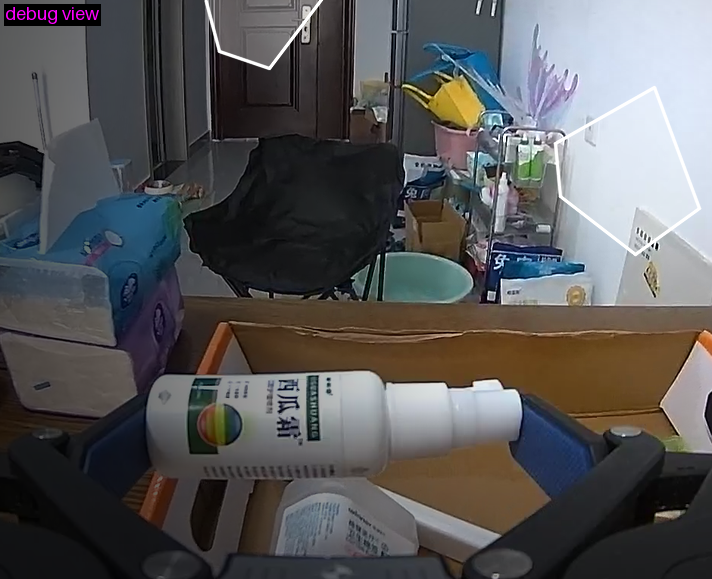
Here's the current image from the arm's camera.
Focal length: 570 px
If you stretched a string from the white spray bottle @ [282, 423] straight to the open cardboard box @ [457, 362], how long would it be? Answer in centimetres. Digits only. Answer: 24.1
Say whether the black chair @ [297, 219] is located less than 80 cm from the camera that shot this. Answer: No
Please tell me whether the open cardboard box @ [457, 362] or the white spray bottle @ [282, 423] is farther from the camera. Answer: open cardboard box
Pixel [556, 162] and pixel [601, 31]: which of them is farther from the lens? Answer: pixel [556, 162]
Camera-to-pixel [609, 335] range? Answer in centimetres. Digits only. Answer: 35.0
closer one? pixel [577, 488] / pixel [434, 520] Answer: pixel [577, 488]
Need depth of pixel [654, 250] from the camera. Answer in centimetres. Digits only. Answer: 127.9
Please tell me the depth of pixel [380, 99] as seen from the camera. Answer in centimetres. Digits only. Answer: 411.3
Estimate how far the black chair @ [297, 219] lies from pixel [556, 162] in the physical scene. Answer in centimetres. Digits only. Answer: 92.0
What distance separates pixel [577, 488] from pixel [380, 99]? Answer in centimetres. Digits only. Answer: 429.3
